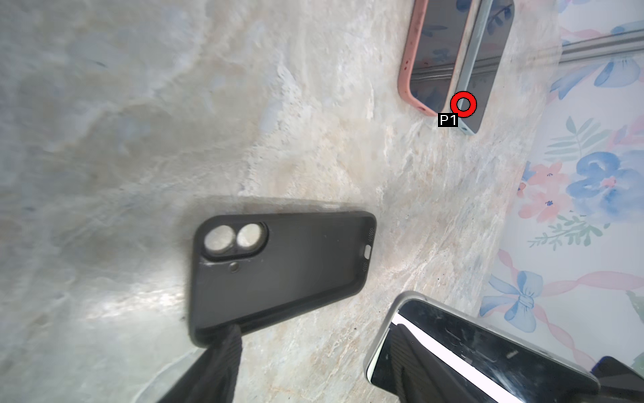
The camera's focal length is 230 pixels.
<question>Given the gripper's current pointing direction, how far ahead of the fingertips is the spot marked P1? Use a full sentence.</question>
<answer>To be level with the spot marked P1, the gripper must still advance 21.3 cm.</answer>
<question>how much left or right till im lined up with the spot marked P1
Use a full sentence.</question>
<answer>In the left-right direction, the spot marked P1 is displaced from the claw by 17.0 cm right.</answer>
